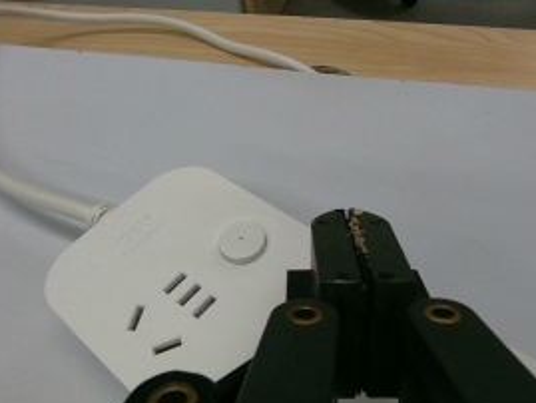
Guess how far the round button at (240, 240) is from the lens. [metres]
about 0.131 metres
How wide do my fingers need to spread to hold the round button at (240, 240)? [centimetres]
about 1.4 centimetres
